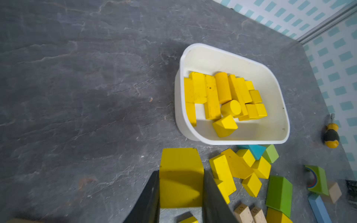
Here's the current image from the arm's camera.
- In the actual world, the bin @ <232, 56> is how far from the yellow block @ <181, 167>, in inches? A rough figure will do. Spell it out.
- Nine inches
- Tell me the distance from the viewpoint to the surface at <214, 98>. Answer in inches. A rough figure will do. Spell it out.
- Ten inches
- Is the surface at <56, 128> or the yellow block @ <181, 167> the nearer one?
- The yellow block @ <181, 167>
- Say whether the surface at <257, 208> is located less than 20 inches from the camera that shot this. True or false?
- True
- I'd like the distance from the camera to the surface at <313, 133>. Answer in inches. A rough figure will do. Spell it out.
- Sixteen inches
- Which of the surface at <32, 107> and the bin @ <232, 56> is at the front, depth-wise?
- The surface at <32, 107>
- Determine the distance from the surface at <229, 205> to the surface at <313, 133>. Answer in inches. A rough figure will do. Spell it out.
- Sixteen inches
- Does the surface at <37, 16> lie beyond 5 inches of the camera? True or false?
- True
